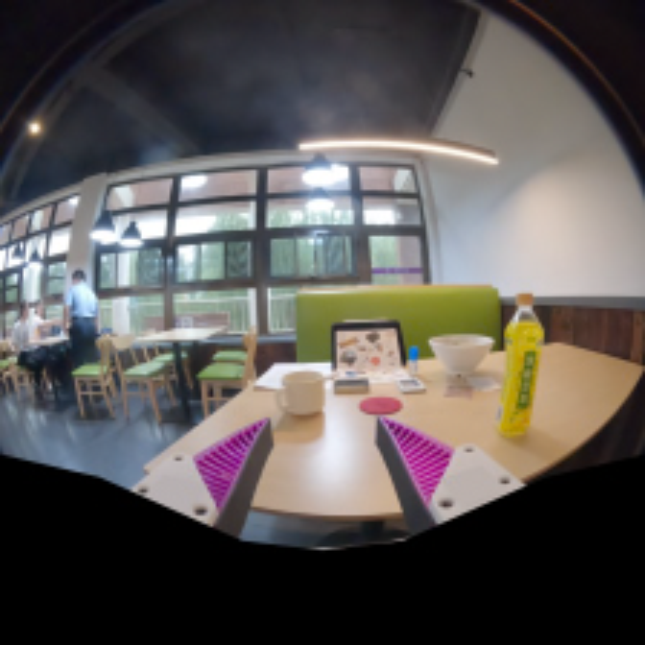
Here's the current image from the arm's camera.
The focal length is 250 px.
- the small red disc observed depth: 0.5 m
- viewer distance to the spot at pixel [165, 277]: 3.1 m
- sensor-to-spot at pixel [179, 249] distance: 3.1 m
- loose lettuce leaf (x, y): Not in this picture
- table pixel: [332, 476]
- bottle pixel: [522, 375]
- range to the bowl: 0.6 m
